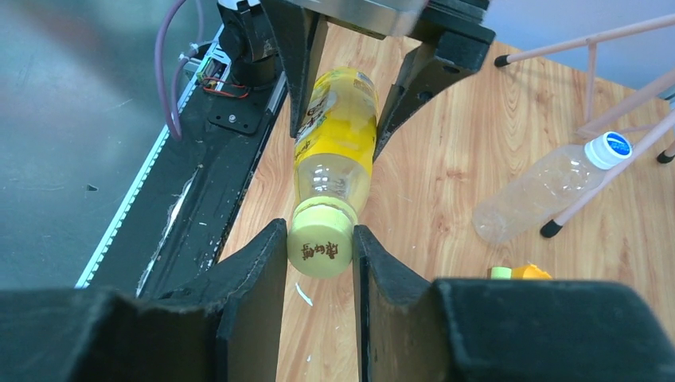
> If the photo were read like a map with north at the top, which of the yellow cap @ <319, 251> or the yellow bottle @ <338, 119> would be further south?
The yellow cap
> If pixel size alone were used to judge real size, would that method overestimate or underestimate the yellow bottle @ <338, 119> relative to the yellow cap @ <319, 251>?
Underestimate
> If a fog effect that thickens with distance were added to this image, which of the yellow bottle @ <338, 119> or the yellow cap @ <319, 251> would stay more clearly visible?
The yellow cap
